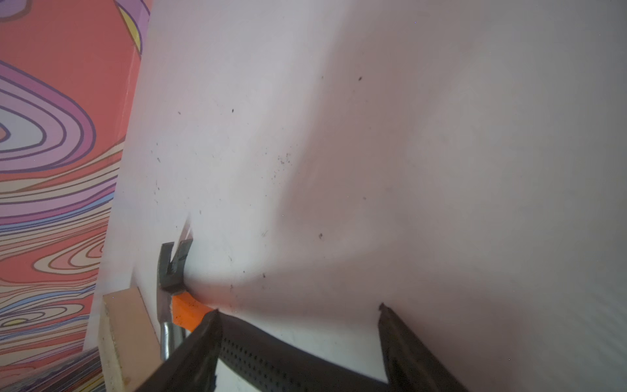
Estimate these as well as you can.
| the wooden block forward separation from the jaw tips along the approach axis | 10.0 cm |
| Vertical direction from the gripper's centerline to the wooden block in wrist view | down |
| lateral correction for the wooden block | left: 21.2 cm |
